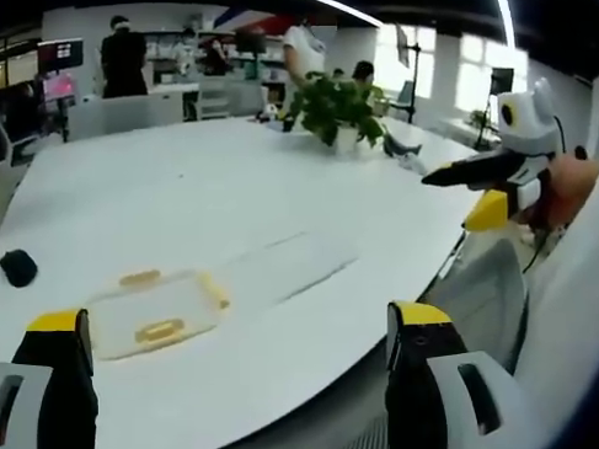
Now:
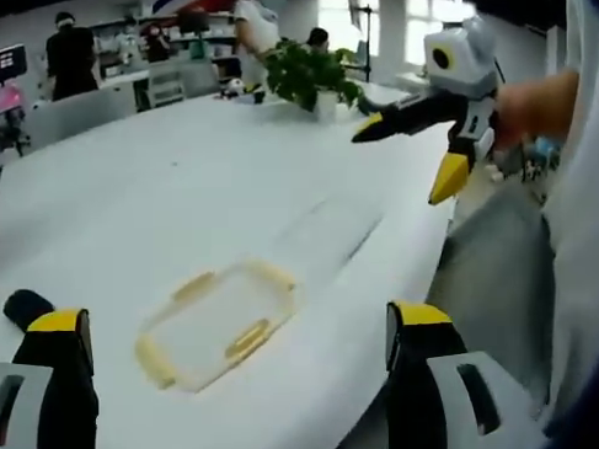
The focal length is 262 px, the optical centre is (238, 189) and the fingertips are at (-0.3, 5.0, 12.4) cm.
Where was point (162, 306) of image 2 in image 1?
[110, 288]
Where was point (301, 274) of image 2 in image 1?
[239, 296]
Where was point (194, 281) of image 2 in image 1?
[141, 274]
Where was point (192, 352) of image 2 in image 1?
[117, 329]
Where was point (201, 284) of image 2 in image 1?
[147, 279]
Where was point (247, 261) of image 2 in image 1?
[197, 271]
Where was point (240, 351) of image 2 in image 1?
[151, 339]
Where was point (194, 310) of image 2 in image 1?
[134, 298]
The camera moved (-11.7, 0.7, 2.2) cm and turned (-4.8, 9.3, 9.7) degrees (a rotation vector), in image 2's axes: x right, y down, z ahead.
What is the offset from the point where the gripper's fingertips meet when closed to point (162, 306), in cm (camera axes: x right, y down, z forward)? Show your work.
Match in image 1: (110, 288)
Lens distortion: too large to triangulate
Depth: about 29.7 cm
Right of the camera: about -9.5 cm
Down from the camera: about 14.9 cm
Offset = (right, down, depth) - fingertips = (-9.5, 14.9, 29.7) - (-0.3, 5.0, 12.4) = (-9.2, 9.9, 17.3) cm
Would the fingertips close on that exact spot? no
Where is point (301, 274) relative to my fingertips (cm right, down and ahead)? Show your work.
Match in image 1: (239, 296)
Lens distortion: small
Corrected for the turn = (239, 296) rotated by (4.8, -9.3, -9.7) degrees = (213, 274)
Parallax in x = 213 - 301 = -88 px
Pixels from centre = 213 - 238 = -25 px
Depth = (focal length * move right - pixels from centre * move ahead) / parallax = (262 * (-11.7) - (-25) * 2.2) / (-88) = (-3065.4 - (-55)) / (-88) = -3010.4 / (-88) = 34.2 cm
Right of the camera: about 8.9 cm
Down from the camera: about 11.9 cm
Offset = (right, down, depth) - fingertips = (8.9, 11.9, 34.2) - (-0.3, 5.0, 12.4) = (9.2, 6.9, 21.8) cm
Would the fingertips close on that exact spot? no
